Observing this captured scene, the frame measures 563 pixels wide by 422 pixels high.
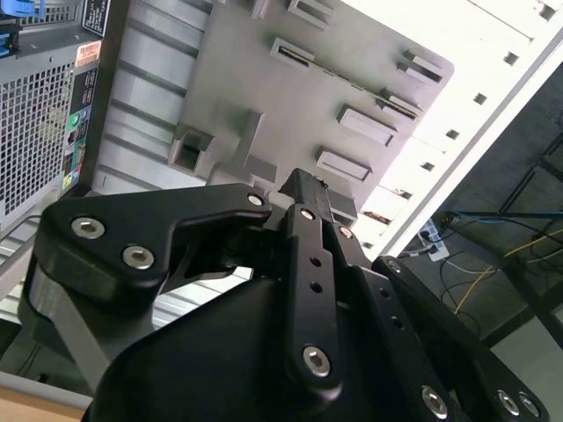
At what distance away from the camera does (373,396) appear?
7.0 cm

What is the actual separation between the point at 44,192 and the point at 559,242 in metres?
1.613

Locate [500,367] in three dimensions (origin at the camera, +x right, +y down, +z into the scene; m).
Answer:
(0.058, 0.041, 0.090)

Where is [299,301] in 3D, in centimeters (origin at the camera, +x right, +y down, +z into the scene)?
(0.4, 2.0, 7.6)

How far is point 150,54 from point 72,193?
0.165 meters

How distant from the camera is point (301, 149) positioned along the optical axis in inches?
13.88

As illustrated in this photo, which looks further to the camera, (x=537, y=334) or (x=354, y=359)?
(x=537, y=334)

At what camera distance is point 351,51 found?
302 millimetres

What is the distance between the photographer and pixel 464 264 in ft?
4.693

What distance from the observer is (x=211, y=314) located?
0.072 m

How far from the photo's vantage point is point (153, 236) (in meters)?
0.079

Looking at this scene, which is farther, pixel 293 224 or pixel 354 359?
pixel 293 224

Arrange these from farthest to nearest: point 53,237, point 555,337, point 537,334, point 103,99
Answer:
point 537,334
point 555,337
point 103,99
point 53,237

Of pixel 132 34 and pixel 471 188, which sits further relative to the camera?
pixel 471 188

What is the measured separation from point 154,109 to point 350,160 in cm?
20.2

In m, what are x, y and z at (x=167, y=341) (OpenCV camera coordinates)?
(-0.020, 0.024, 0.062)

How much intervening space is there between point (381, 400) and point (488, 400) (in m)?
0.030

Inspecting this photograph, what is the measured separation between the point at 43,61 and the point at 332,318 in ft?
0.855

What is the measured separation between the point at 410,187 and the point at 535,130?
1.041 metres

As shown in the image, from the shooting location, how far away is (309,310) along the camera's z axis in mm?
75

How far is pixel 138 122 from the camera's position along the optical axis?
35.3 centimetres

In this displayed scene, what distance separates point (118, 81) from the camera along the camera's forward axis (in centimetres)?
33.1

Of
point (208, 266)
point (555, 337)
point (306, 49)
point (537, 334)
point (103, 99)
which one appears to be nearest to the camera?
point (208, 266)
